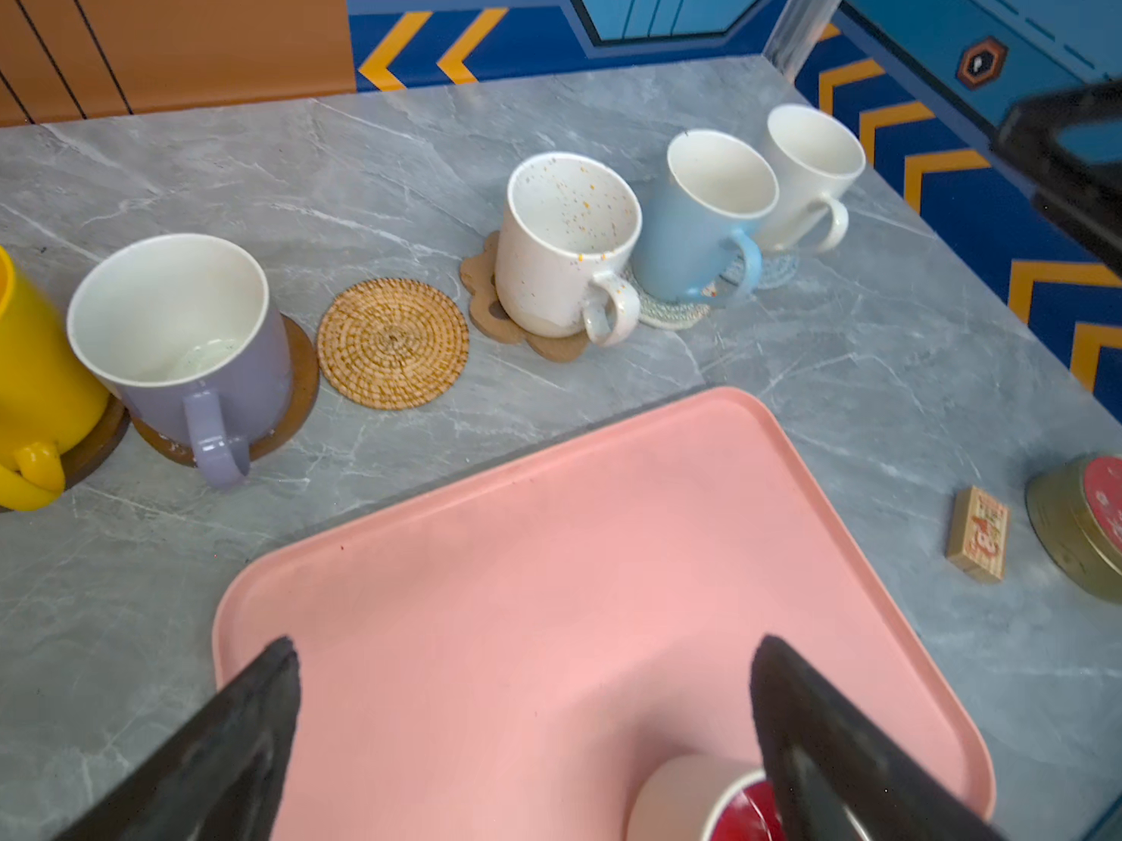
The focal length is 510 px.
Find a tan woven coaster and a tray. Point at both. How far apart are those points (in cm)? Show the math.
Tan woven coaster: pixel (391, 328), depth ≈ 37.5 cm
Tray: pixel (528, 624), depth ≈ 29.6 cm
Gap in the image plane ≈ 19.6 cm
Depth gap = 37.5 − 29.6 = 7.9 cm
Distance = √(gap in the image plane² + depth gap²) = √(19.6² + 7.9²) = 21.1 cm
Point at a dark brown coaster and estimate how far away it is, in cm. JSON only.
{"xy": [306, 397], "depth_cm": 33.1}
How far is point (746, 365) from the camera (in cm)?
42.2
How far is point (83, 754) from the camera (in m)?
0.24
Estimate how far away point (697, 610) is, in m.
0.32
